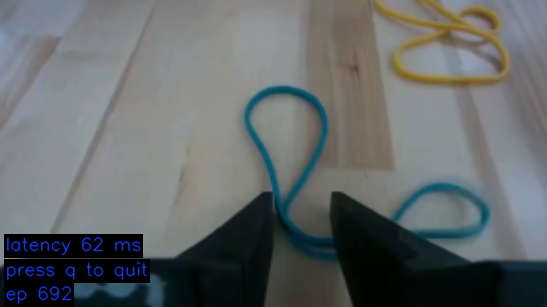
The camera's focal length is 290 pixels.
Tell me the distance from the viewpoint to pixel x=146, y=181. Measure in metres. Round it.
It's about 0.12 meters away.
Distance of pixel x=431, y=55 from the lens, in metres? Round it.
I'd say 0.15 meters.
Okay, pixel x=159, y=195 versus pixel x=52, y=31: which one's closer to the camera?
That's pixel x=159, y=195.
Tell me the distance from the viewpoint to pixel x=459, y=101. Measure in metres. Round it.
Approximately 0.14 meters.
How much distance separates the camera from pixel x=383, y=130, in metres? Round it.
That's 0.13 meters.
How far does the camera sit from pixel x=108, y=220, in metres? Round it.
Looks like 0.11 meters.
